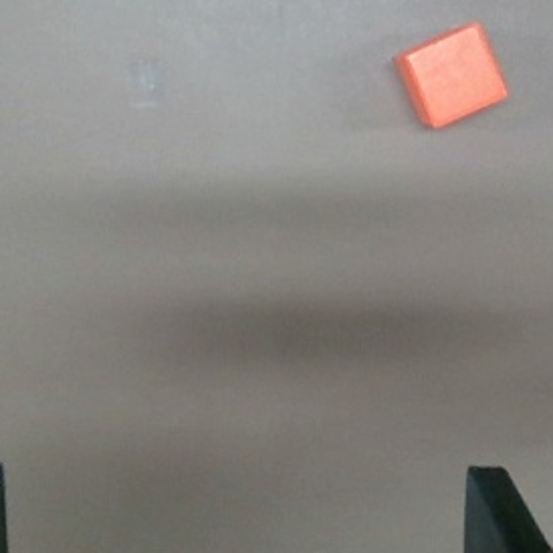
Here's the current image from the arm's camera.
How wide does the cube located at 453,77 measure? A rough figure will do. 6 centimeters.
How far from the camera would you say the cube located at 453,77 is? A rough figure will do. 48 centimeters.
